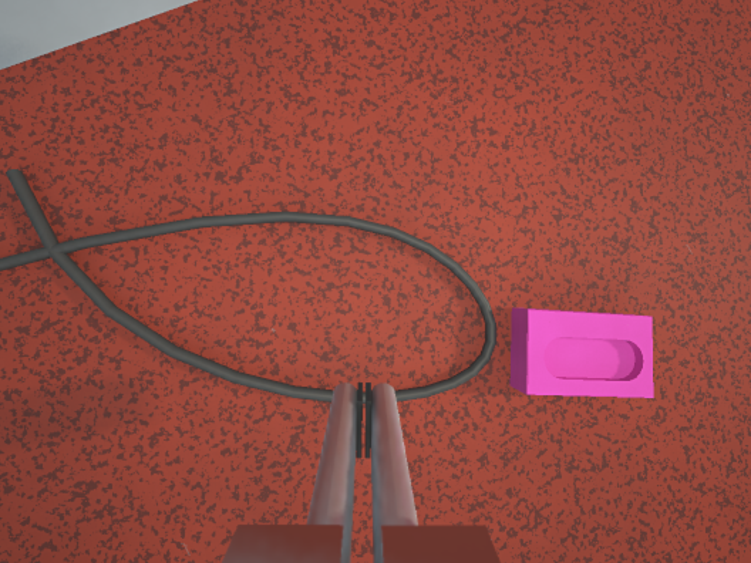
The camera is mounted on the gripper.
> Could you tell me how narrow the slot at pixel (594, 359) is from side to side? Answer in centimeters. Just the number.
2.1
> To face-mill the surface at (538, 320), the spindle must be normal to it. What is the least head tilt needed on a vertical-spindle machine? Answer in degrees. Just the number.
0
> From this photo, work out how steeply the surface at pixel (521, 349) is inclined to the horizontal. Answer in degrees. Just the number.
88
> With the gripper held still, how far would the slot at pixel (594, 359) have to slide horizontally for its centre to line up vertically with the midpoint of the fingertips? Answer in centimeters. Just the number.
11.9
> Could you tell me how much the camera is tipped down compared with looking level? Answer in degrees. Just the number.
82
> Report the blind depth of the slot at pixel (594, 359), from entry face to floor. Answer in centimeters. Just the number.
0.5
